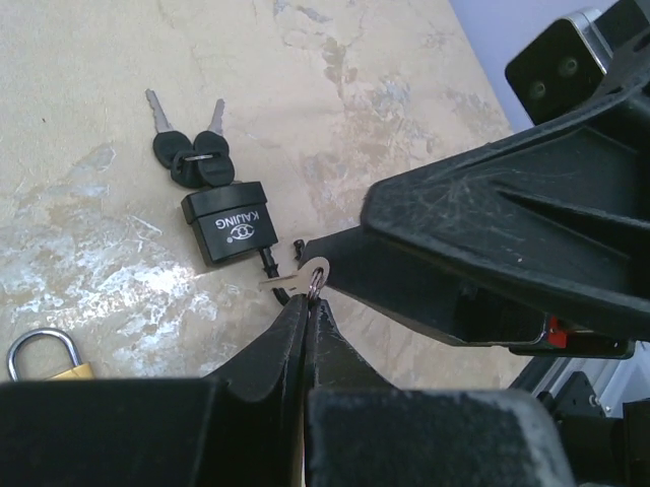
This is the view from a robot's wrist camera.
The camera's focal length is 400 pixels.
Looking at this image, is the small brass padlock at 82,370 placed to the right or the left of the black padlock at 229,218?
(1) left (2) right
(1)

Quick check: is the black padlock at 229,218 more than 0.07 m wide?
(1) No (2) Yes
(1)

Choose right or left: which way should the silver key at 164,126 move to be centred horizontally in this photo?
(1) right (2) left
(1)

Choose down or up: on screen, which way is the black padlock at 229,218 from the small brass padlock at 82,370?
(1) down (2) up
(2)

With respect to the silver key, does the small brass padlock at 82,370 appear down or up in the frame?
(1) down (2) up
(1)

